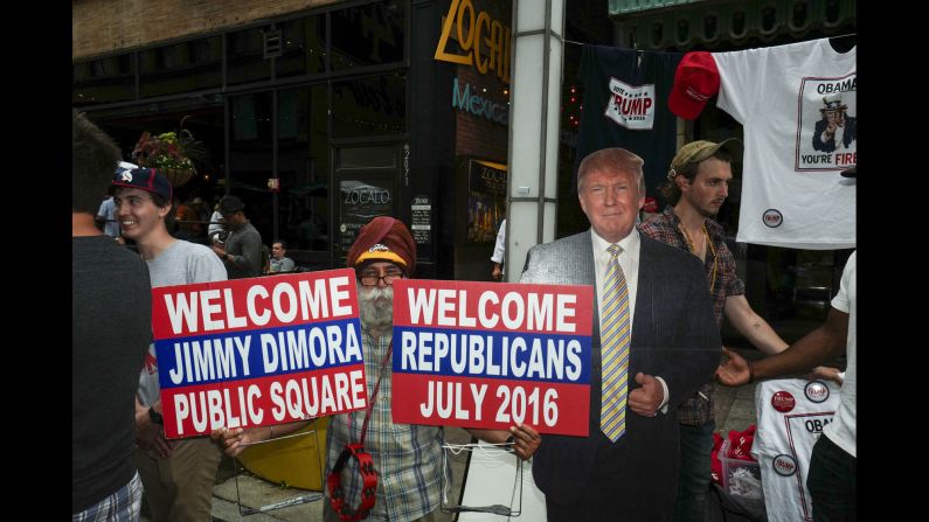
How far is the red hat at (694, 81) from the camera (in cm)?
319.1
